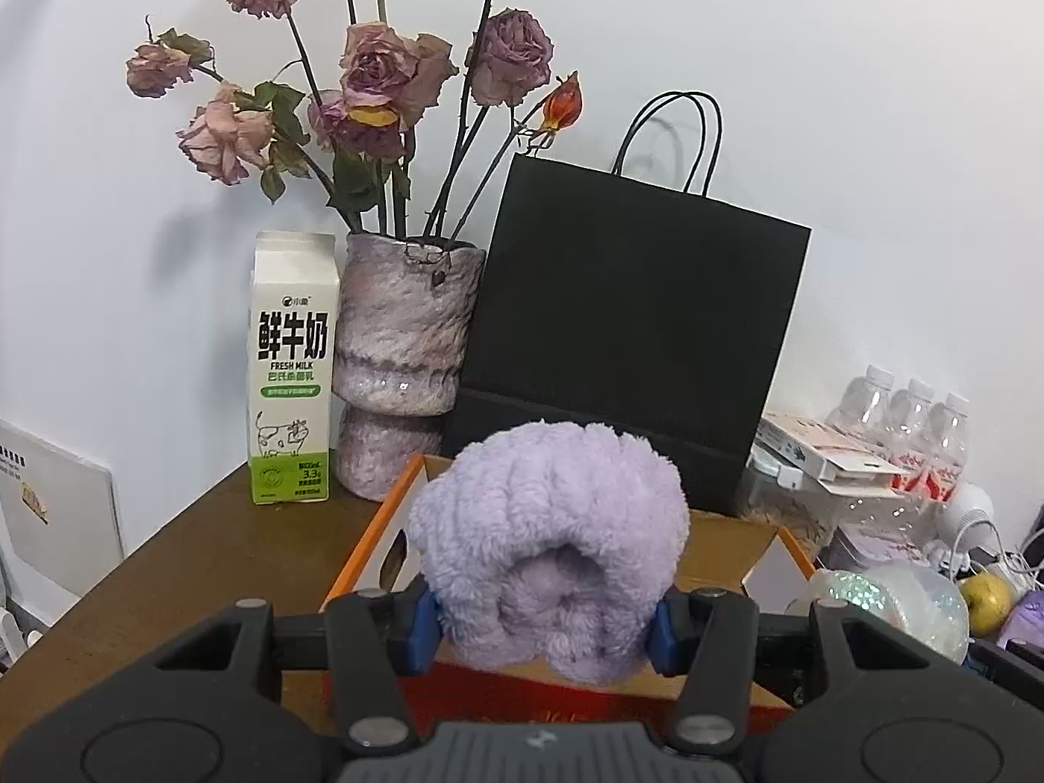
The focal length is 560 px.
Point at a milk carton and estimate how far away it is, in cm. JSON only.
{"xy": [295, 279], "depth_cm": 39.8}
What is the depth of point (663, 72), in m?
0.46
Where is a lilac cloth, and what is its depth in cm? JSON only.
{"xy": [552, 535], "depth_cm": 10.8}
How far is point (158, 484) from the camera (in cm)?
66.0
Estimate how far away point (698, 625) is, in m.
0.11
